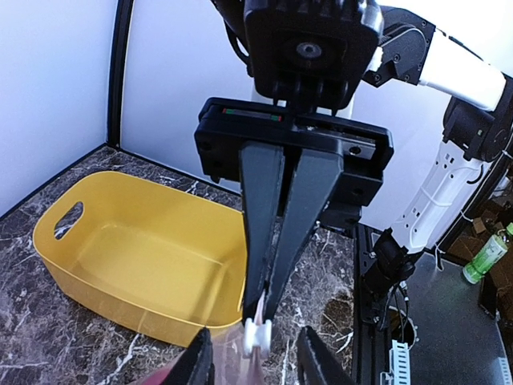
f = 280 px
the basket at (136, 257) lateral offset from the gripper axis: Left 200 mm.
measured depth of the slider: 97 mm.
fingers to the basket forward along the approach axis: 294 mm.
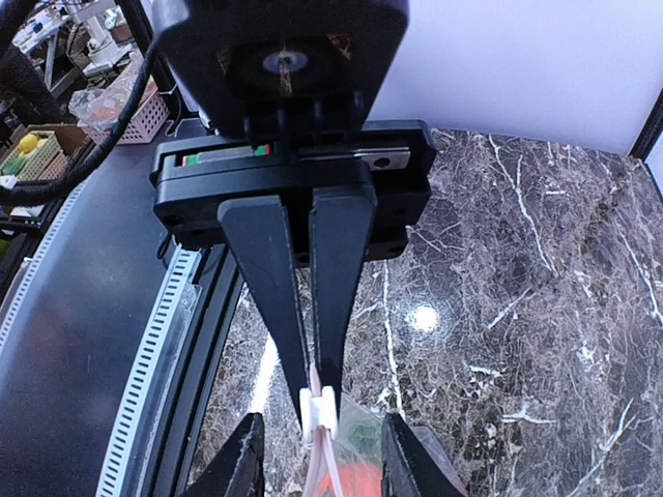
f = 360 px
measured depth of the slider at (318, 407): 97 mm.
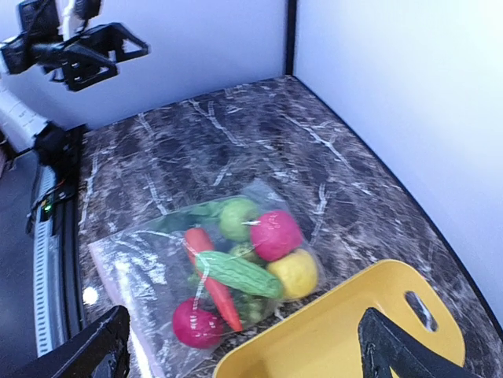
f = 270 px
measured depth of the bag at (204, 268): 351 mm.
